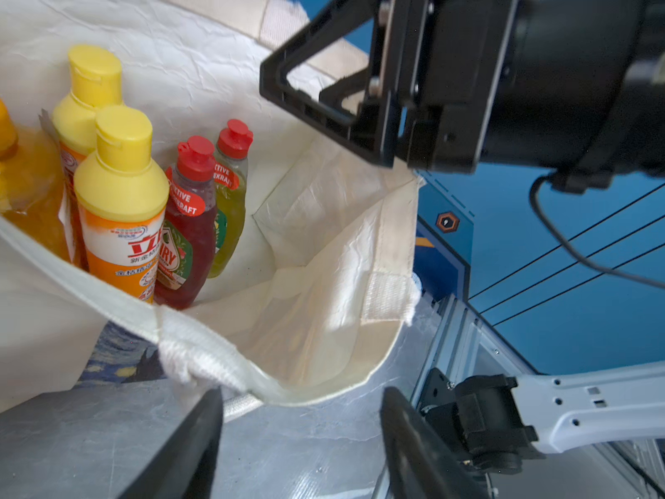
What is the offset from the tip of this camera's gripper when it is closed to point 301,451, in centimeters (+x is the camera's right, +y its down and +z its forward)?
(-2.8, 17.0, 22.9)

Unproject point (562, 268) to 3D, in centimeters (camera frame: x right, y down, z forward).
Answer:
(40.6, 3.2, 54.6)

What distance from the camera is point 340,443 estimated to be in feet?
1.16

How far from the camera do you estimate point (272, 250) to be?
448 millimetres

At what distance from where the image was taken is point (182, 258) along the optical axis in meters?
0.27

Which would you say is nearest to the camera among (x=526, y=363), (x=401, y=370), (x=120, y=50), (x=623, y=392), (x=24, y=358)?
(x=24, y=358)

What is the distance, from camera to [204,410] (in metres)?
0.08

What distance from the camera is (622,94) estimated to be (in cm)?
10.1

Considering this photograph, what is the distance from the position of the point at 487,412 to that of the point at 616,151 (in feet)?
1.07

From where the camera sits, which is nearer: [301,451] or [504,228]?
[301,451]

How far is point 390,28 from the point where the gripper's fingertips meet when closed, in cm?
12.4

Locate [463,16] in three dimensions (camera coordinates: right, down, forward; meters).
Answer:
(0.041, -0.069, 0.092)

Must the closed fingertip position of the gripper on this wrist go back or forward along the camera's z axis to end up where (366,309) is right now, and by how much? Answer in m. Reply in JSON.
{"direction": "forward", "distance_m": 0.107}

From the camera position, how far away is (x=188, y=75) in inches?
8.94

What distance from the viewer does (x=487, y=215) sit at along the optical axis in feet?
1.91

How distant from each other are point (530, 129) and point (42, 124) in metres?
0.28

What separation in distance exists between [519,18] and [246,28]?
20.0 centimetres

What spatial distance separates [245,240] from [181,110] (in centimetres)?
21.7

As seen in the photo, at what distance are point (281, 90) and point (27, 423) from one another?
33.0cm

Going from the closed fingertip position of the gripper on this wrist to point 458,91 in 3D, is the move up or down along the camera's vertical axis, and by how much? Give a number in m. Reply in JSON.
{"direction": "up", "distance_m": 0.097}

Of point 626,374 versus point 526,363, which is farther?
point 526,363

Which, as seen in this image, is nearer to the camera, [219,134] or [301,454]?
[219,134]

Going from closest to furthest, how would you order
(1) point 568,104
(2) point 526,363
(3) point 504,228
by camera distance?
1. (1) point 568,104
2. (3) point 504,228
3. (2) point 526,363

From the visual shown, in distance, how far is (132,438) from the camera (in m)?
0.25

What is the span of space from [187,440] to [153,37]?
26.5 centimetres

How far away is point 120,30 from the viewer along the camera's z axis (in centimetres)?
19.3

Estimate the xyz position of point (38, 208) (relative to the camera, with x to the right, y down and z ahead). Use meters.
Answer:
(-0.177, -0.023, 0.150)
